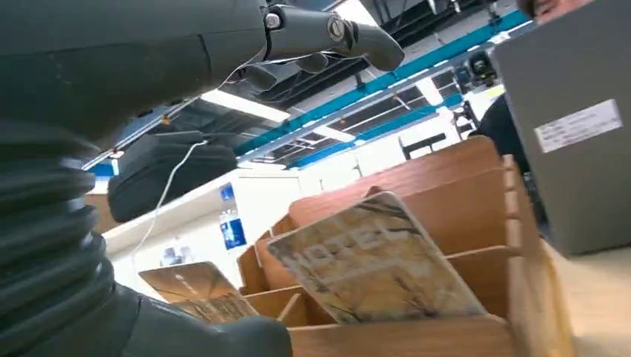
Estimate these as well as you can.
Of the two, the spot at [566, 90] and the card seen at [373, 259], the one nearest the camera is the card seen at [373, 259].
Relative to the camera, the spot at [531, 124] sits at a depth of 12.9 inches.
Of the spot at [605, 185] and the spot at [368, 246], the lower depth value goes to the spot at [368, 246].
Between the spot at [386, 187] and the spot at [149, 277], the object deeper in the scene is the spot at [386, 187].
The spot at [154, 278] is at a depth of 6.0 inches.
